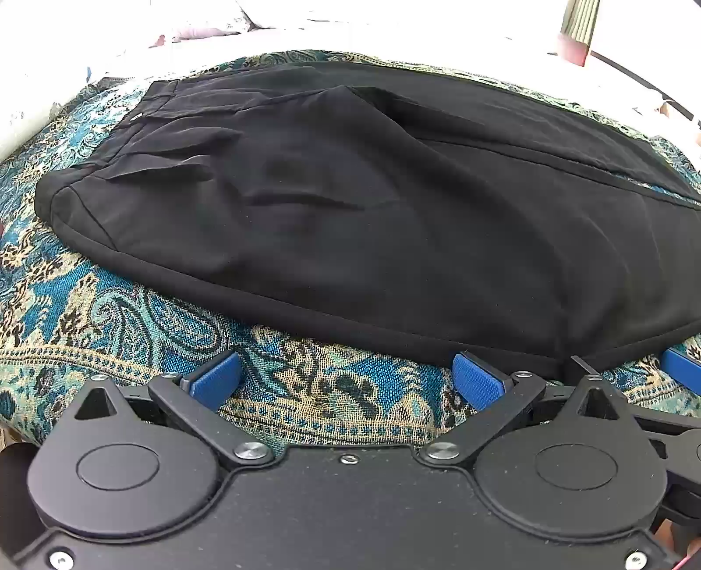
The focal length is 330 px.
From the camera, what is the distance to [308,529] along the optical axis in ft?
0.131

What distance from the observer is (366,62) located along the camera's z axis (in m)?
0.448

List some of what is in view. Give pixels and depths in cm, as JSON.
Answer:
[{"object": "waistband", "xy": [139, 114], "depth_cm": 29.9}, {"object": "patterned cloth", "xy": [131, 320], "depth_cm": 14.9}, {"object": "black pants", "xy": [372, 228], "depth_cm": 19.8}]

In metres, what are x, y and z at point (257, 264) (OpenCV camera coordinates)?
(-0.048, -0.006, 0.170)

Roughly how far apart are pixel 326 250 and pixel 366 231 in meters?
0.029

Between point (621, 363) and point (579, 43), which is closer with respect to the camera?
point (621, 363)

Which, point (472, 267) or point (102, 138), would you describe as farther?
point (102, 138)

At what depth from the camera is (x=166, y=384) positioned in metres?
0.082

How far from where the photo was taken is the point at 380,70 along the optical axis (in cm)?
43.1

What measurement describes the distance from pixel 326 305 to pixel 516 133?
0.326m

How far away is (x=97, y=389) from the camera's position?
0.071 meters

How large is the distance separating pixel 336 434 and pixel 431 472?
0.078 metres

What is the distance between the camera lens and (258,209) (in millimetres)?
203

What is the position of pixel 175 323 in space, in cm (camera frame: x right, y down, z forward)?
(-8.9, 2.5, 15.1)

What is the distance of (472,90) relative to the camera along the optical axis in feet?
1.385

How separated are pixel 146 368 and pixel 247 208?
0.117 metres

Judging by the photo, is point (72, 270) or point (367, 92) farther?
point (367, 92)

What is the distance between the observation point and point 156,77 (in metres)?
0.477
